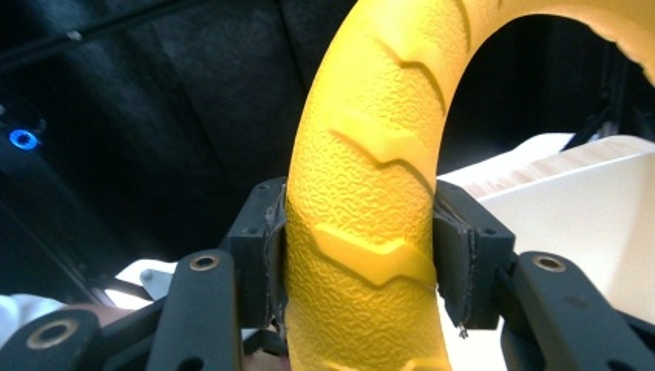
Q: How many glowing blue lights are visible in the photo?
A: One light
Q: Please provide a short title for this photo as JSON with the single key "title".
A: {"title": "Textured Yellow Object Held in a Black Gripper"}
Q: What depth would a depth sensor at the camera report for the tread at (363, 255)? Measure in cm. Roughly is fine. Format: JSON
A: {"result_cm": 8}
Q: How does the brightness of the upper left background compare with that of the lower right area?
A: The upper left background is much darker than the brightly lit lower right area.
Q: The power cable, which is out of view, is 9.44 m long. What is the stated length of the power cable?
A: The power cable is stated to be 9.44 m long.
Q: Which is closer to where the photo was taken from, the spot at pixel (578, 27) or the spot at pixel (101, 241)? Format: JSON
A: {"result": "spot at pixel (578, 27)"}
